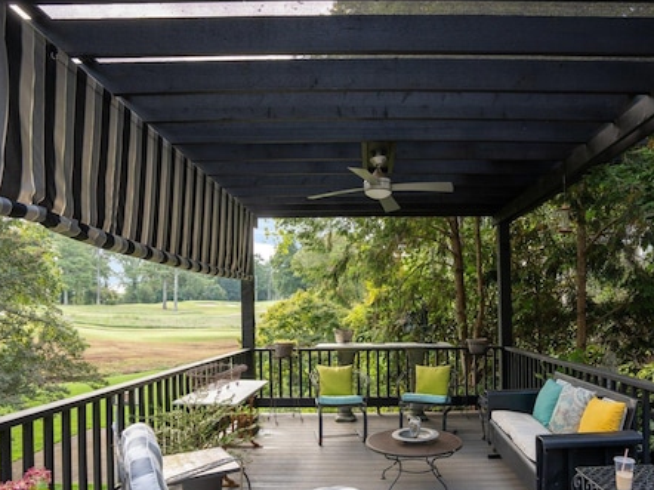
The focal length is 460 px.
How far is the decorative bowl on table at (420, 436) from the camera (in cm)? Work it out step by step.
Opposite edges: (391, 435), (439, 435)
Real size: about 39.6 cm
Apparent size = 439 - 391 = 48 px
Distance = focal length * real size / apparent size = 460 * 39.6 / 48 = 379.5 cm
